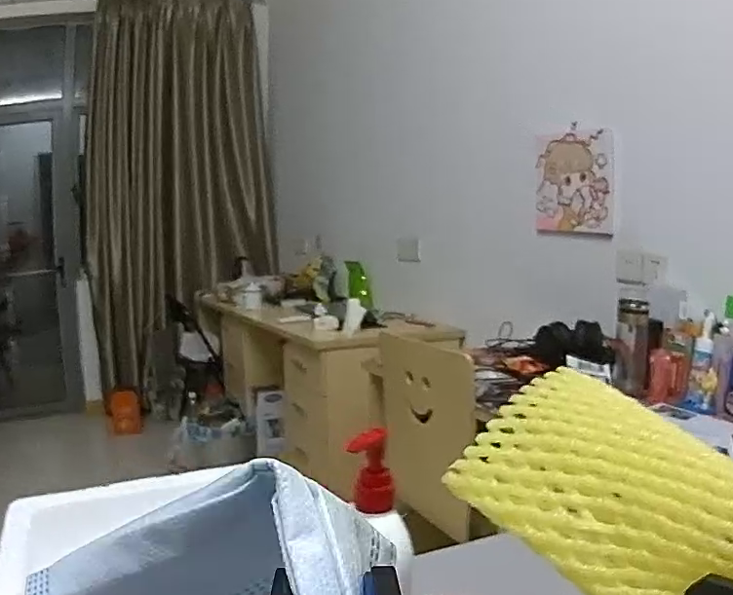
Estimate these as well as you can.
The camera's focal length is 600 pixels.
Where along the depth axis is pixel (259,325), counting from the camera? about 239.2 centimeters
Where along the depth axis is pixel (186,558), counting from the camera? about 12.2 centimeters
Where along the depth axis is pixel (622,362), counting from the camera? about 130.5 centimeters
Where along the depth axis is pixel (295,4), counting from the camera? about 345.8 centimeters
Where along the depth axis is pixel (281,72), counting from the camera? about 372.1 centimeters
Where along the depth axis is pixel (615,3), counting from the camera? about 145.3 centimeters
